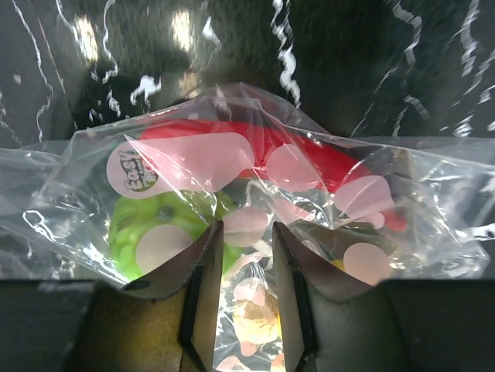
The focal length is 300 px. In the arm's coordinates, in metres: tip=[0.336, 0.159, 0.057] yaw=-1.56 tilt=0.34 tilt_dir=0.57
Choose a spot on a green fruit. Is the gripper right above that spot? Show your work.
Green fruit: pixel (131, 229)
Spot straight below the gripper: (251, 215)
Offset right in the picture ~ -0.057 m
Offset up in the picture ~ -0.001 m
Picture right, in the arm's axes = (cos(yaw), sin(yaw)) = (cos(-1.56), sin(-1.56)) = (0.011, -1.000)
Picture up, in the arm's axes = (-sin(yaw), cos(yaw)) = (1.000, 0.011)
Move = offset right * picture right + offset up * picture up = -0.057 * (0.011, -1.000) + (-0.001) * (1.000, 0.011) = (-0.002, 0.057) m
Target = tip + move = (0.336, 0.159) + (-0.002, 0.057) = (0.334, 0.216) m
Length of the move = sqrt((-0.002)**2 + 0.057**2) = 0.057 m
Lined up (within 0.02 m)? 0.057 >= 0.02, so no
